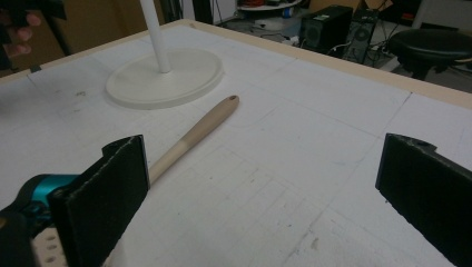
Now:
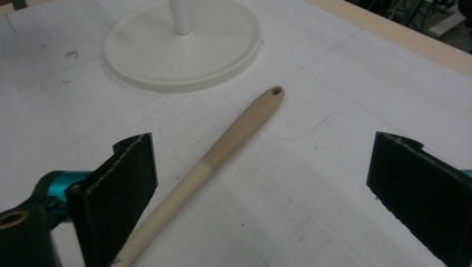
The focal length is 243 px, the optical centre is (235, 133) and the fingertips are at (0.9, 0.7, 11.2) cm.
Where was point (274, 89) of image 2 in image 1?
[231, 97]
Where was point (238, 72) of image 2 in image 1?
[206, 92]
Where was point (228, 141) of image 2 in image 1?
[199, 129]
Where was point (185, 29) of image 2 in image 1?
[166, 69]
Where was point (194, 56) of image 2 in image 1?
[173, 84]
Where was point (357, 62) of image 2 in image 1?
[293, 78]
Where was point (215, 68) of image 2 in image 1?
[189, 89]
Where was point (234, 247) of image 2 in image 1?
[205, 190]
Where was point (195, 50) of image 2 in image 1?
[174, 81]
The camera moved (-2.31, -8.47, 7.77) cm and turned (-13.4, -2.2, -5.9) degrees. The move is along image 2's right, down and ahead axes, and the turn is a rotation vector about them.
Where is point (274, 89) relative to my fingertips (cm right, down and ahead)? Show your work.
Same point in image 1: (231, 97)
Lens distortion: small
Without the rotation = (231, 97) rotated by (13.4, 2.2, 5.9) degrees = (247, 36)
Disparity in y = 36 - 89 = -53 px
Pixels from centre = 36 - 133 = -97 px
Depth = (focal length × move down - pixels from centre × move ahead) / disparity = (243 × (-8.47) - (-97) × 7.77) / (-53) = (-2058.21 - (-753.69)) / (-53) = -1304.52 / (-53) = 24.6 cm
Right of the camera = (x - centre x) × depth / focal length = (274 - 235) × 24.6 / 243 = 3.9 cm
Down from the camera = (y - centre y) × depth / focal length = (89 - 133) × 24.6 / 243 = -4.5 cm
Offset = (right, down, depth) - fingertips = (3.9, -4.5, 24.6) - (0.9, 0.7, 11.2) = (3.0, -5.2, 13.4) cm
Between the fingers? no
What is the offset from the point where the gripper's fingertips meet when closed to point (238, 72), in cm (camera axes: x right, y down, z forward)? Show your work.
Same point in image 1: (206, 92)
Lens distortion: small
Without the rotation = (206, 92) rotated by (13.4, 2.2, 5.9) degrees = (221, 28)
Disparity in y = 28 - 72 = -44 px
Pixels from centre = 28 - 133 = -105 px
Depth = (focal length × move down - pixels from centre × move ahead) / disparity = (243 × (-8.47) - (-105) × 7.77) / (-44) = (-2058.21 - (-815.85)) / (-44) = -1242.36 / (-44) = 28.2 cm
Right of the camera = (x - centre x) × depth / focal length = (238 - 235) × 28.2 / 243 = 0.3 cm
Down from the camera = (y - centre y) × depth / focal length = (72 - 133) × 28.2 / 243 = -7.1 cm
Offset = (right, down, depth) - fingertips = (0.3, -7.1, 28.2) - (0.9, 0.7, 11.2) = (-0.6, -7.8, 17.0) cm
Between the fingers? no
